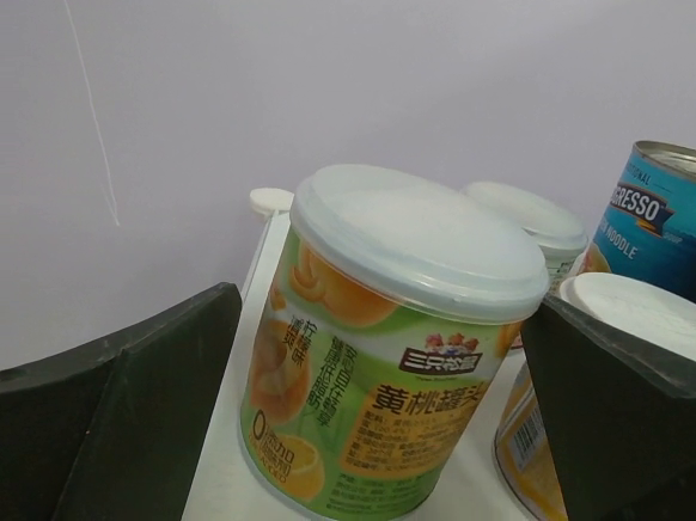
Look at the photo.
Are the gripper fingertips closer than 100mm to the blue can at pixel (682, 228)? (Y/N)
N
